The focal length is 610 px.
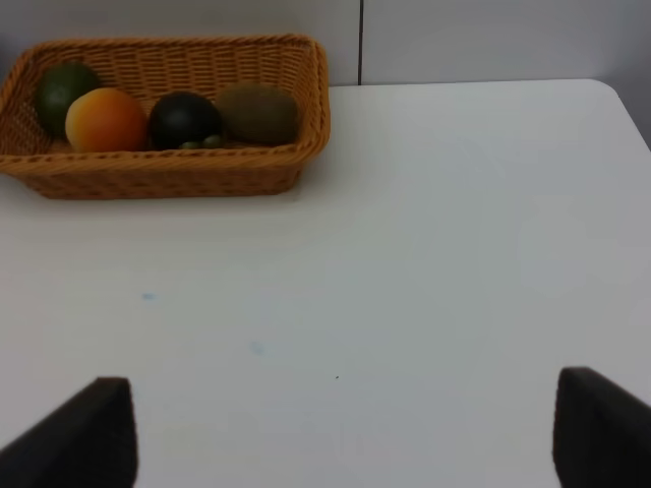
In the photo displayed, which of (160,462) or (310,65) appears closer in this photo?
(160,462)

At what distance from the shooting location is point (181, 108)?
1.712 feet

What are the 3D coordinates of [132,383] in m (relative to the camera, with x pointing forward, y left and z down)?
(0.426, 0.133, 0.094)

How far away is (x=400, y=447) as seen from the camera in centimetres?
38.8

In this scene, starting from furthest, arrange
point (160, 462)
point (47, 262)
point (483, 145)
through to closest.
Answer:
1. point (483, 145)
2. point (47, 262)
3. point (160, 462)

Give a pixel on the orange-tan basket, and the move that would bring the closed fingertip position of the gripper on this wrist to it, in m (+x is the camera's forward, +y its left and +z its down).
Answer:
[183,175], offset (0.394, 0.123, -0.091)

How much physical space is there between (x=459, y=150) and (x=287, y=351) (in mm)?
276

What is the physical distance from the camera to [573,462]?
0.398 ft

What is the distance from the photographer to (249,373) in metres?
0.428

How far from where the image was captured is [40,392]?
42.3 centimetres

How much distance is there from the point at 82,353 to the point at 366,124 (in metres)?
0.348

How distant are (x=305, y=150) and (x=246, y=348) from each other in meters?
0.163

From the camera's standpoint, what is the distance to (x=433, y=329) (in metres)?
0.449

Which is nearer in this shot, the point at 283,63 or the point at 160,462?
the point at 160,462

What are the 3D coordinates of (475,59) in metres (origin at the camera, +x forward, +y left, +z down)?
(0.652, -0.159, -0.199)

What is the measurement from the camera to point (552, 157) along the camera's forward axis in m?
0.583

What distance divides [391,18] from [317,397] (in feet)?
1.281

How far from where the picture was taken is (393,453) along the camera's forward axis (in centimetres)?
38.6
